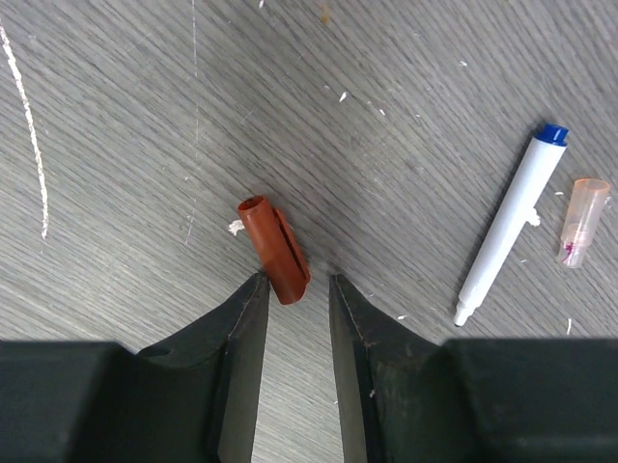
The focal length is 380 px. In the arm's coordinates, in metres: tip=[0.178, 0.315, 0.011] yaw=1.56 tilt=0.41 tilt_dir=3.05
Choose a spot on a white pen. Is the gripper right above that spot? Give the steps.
White pen: pixel (547, 145)
Where the gripper would land: (298, 281)
Error right in the image ≈ 0.078 m
Error up in the image ≈ 0.056 m
Image right, in the arm's axes = (cos(yaw), sin(yaw)) = (cos(1.56), sin(1.56)) = (0.011, 1.000)
Image up, in the arm's axes = (-sin(yaw), cos(yaw)) = (-1.000, 0.011)
Move = error right · image right + error up · image up = 0.078 · (0.011, 1.000) + 0.056 · (-1.000, 0.011) = (-0.055, 0.079) m
Goal = tip + move = (0.178, 0.315) + (-0.055, 0.079) = (0.123, 0.394) m
Length of the move = √((-0.055)² + 0.079²) = 0.096 m
Lined up (within 0.02 m)? 0.096 ≥ 0.02, so no
